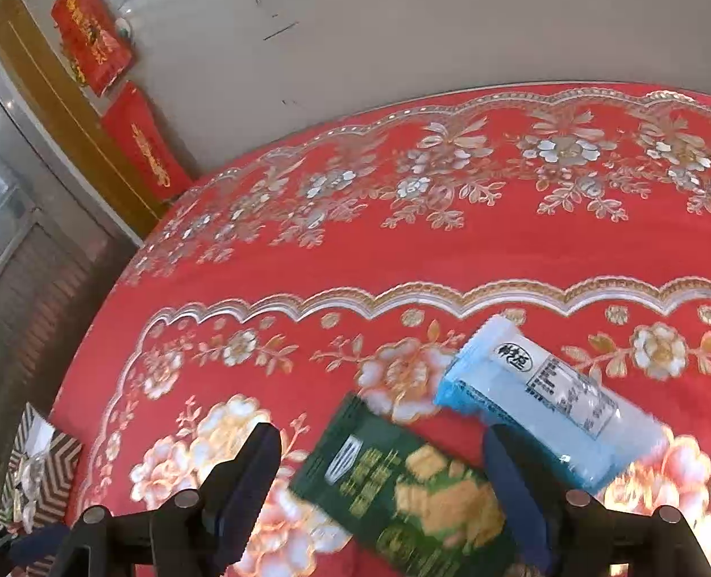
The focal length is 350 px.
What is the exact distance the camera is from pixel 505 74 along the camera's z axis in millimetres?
331

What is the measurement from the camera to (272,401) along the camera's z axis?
18.0 centimetres

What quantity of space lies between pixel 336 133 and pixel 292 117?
4.41 inches

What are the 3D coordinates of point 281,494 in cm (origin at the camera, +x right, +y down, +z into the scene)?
(-3.7, 9.5, 14.2)

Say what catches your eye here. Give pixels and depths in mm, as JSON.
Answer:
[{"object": "dark green snack packet", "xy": [404, 507], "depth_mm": 108}, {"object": "red flowered tablecloth", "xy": [428, 251], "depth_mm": 204}, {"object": "light blue packet", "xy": [546, 405], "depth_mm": 101}]

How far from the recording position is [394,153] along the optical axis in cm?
30.6

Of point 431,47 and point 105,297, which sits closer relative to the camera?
point 431,47

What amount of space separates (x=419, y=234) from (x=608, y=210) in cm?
12.1

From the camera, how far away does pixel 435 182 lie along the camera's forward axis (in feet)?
0.811

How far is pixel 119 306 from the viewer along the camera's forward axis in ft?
1.298

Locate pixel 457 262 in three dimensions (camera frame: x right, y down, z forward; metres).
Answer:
(0.056, -0.015, 0.188)

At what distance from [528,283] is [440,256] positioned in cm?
5.5

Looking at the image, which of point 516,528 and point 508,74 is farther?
point 508,74

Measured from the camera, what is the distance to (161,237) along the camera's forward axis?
0.475m

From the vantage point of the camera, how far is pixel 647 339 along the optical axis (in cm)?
11.2

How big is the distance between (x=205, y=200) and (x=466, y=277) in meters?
0.424

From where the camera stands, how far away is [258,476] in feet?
0.285

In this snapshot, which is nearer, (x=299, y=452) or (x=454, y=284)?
(x=299, y=452)
